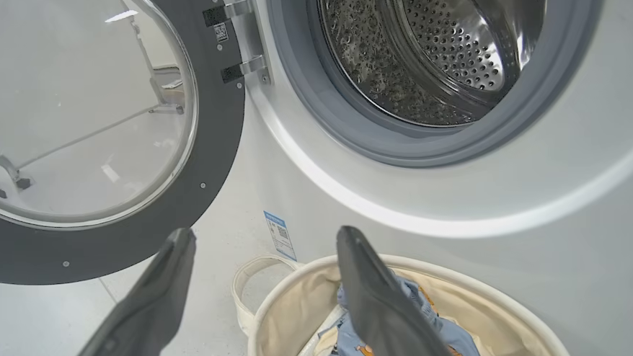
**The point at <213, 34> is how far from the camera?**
Around 0.458 m.

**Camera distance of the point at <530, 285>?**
Looks like 0.383 m.

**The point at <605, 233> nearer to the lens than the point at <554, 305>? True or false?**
true

